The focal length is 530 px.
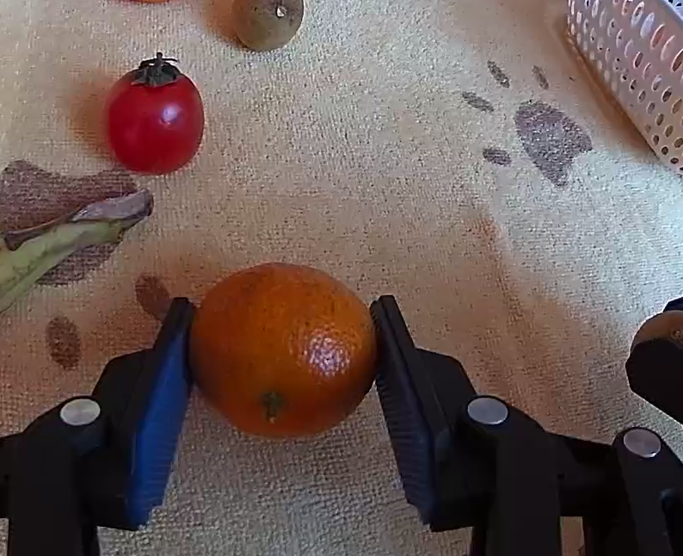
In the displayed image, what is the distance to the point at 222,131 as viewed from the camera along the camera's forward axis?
0.158 metres

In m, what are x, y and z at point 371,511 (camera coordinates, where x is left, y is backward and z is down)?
(-0.009, -0.129, 0.061)

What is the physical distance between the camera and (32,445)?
0.070 m

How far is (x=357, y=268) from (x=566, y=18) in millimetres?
215

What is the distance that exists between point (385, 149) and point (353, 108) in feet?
0.061

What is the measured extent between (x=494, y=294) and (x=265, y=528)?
0.099 m

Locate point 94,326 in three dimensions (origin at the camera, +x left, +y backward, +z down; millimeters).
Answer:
(62, -124, 14)

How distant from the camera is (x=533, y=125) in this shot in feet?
0.685

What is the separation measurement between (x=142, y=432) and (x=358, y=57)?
16.0 centimetres

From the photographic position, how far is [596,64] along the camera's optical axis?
9.12 inches

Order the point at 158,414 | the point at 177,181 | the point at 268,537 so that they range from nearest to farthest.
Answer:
the point at 158,414 → the point at 268,537 → the point at 177,181

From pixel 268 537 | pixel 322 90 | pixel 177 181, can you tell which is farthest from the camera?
pixel 322 90

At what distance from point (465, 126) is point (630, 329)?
0.103 meters

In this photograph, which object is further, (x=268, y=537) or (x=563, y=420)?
(x=563, y=420)

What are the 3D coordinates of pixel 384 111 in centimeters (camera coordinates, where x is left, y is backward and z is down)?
(-1.6, -18.3, -5.9)

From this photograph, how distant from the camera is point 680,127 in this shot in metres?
0.193

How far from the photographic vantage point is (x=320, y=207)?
0.159 meters

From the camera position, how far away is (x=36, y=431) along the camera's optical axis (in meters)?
0.073

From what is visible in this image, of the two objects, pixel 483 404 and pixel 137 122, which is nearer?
pixel 483 404

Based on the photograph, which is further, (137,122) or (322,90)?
(322,90)

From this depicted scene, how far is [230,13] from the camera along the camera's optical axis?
0.581 feet

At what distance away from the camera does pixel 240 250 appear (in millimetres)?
145

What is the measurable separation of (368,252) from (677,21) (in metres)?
0.154
